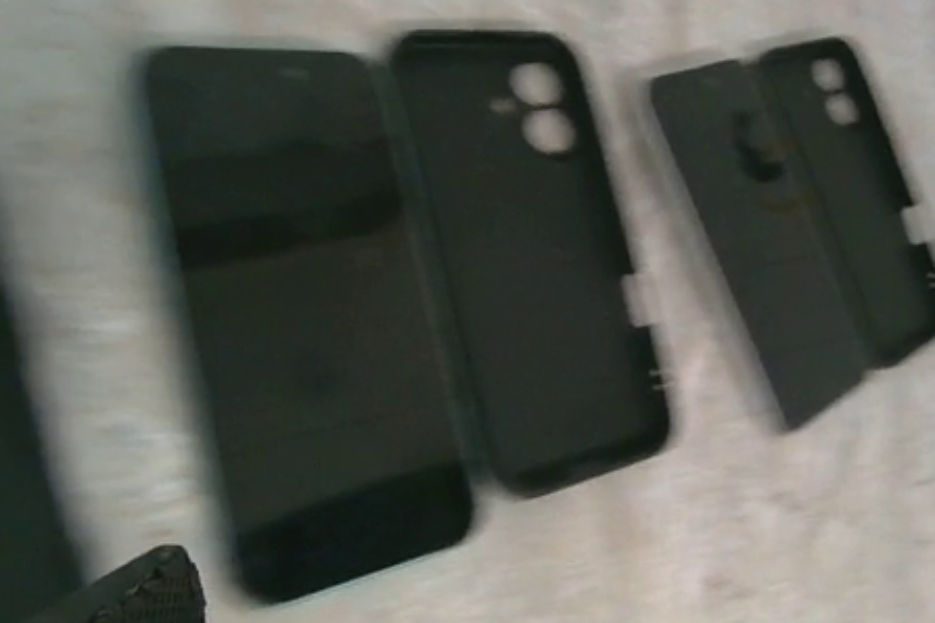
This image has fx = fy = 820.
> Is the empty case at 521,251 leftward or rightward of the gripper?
left
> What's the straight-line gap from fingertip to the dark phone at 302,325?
about 14.5 centimetres
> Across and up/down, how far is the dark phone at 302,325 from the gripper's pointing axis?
left 7.6 centimetres / down 3.1 centimetres
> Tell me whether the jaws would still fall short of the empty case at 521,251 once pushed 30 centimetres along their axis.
no
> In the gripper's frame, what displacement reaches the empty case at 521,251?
left 2.1 centimetres / down 3.4 centimetres / forward 17.6 centimetres
